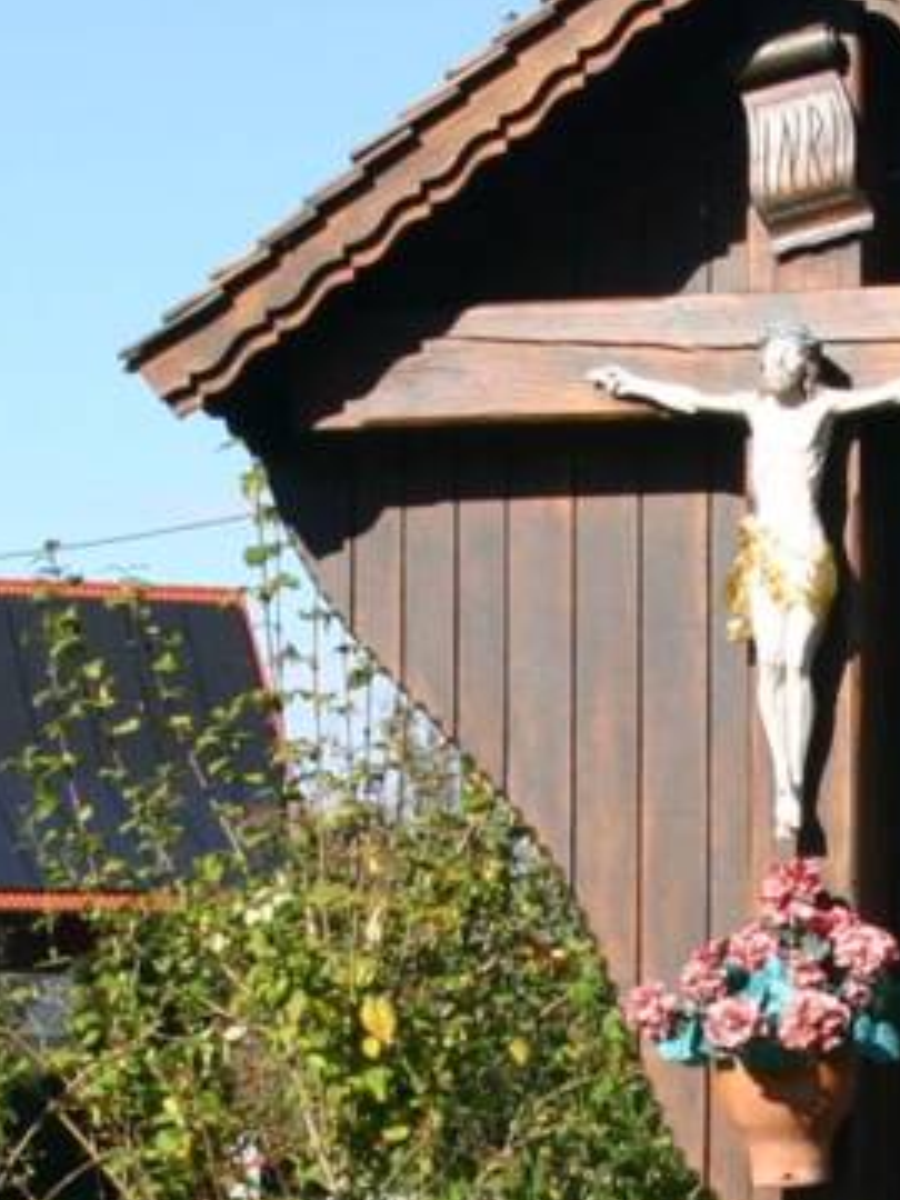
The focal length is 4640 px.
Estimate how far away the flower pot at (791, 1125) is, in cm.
855.5
